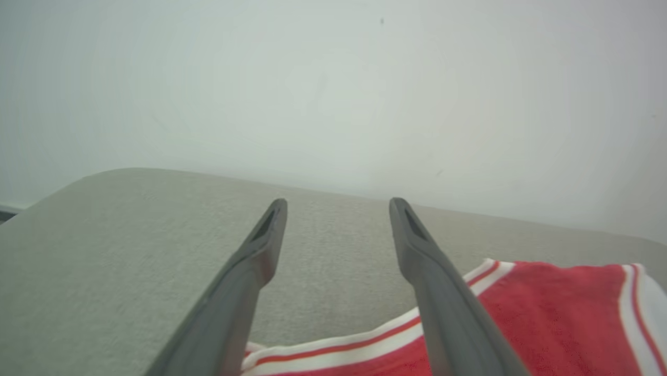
<question>What depth would a depth sensor at the camera report for the surface at (x=418, y=199)? (in metres)</question>
<answer>Approx. 0.566 meters</answer>
<question>Determine whether the surface at (x=492, y=136) or the surface at (x=538, y=60) is closer to the camera.</question>
<answer>The surface at (x=538, y=60)</answer>
<question>For this image, determine the depth of the surface at (x=111, y=72). (in metres)</question>
<answer>Approx. 0.471 meters</answer>
<question>When you look at this picture and think about how far things are from the camera, which would you say is nearer, the surface at (x=560, y=123) or the surface at (x=298, y=210)?</question>
<answer>The surface at (x=298, y=210)</answer>
<question>What's the distance to the surface at (x=187, y=298) from the camera position? (in metres)</question>
<answer>Approx. 0.212 meters</answer>
